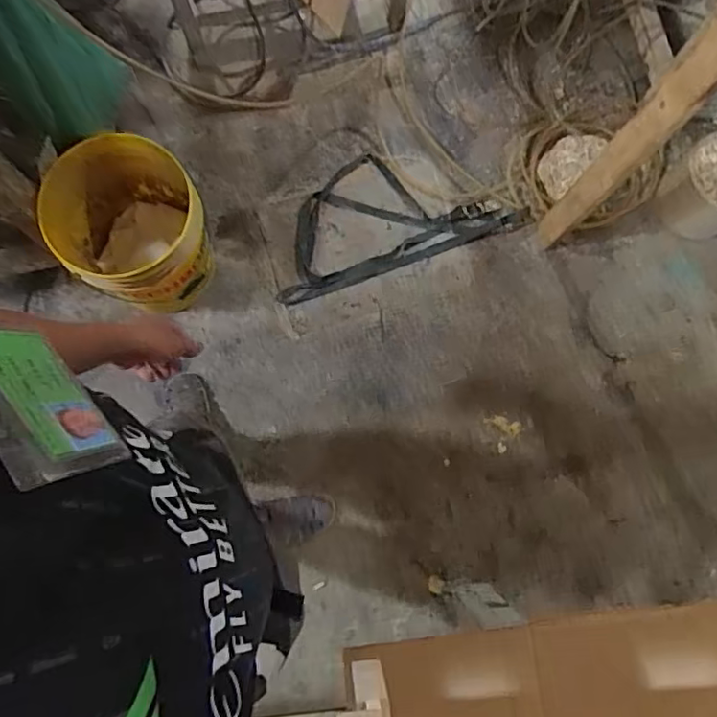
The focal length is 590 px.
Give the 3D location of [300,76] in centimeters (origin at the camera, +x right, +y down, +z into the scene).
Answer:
(-16.8, -81.9, 170.7)

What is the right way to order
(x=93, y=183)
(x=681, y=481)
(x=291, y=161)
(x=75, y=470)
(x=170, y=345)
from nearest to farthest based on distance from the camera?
(x=75, y=470) → (x=170, y=345) → (x=93, y=183) → (x=681, y=481) → (x=291, y=161)

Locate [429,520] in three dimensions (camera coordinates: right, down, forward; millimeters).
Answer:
(181, 409, 1494)

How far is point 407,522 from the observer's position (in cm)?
149.4

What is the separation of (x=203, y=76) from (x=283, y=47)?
0.271 meters

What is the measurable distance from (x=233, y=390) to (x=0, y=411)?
1.246 meters

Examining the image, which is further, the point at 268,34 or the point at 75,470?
the point at 268,34

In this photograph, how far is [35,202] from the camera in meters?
1.264

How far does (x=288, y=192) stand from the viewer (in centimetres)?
162.6

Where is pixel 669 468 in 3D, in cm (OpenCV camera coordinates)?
(79.9, 28.2, 151.2)

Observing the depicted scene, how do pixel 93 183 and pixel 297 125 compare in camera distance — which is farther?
pixel 297 125

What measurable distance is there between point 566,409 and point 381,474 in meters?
0.512

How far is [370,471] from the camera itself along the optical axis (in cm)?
151.6

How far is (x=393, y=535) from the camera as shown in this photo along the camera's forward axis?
148.5cm

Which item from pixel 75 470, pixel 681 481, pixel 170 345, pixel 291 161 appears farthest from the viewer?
pixel 291 161

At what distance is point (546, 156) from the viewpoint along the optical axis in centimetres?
160.4

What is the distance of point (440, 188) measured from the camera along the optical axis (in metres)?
1.649

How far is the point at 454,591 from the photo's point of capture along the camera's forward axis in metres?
1.308

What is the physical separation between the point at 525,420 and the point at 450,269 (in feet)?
1.478

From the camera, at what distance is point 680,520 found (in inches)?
58.68

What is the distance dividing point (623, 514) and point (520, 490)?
0.263 metres

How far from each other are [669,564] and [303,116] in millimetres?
1535

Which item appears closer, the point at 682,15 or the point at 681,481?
the point at 681,481
